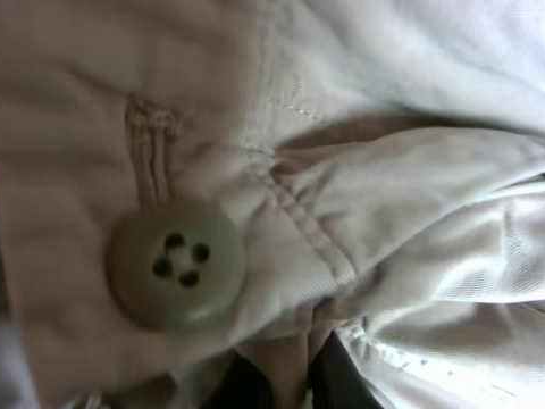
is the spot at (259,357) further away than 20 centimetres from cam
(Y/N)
N.
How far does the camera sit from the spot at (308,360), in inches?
Approx. 3.1 inches.
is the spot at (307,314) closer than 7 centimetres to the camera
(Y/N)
N.
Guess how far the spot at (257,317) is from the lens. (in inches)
Approx. 3.7 inches.
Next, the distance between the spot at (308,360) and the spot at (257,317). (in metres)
Approx. 0.021 metres.
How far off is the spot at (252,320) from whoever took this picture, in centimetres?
Approx. 9.4 centimetres.
